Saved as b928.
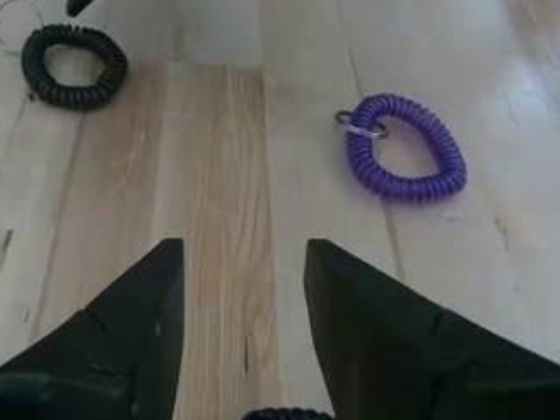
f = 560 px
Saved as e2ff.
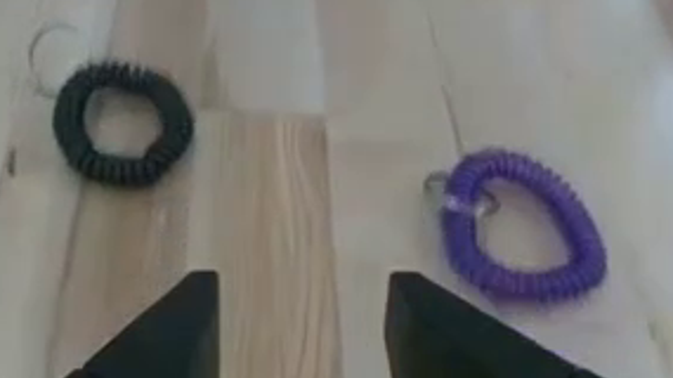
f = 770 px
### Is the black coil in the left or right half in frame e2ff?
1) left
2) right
1

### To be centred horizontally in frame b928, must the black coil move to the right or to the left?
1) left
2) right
2

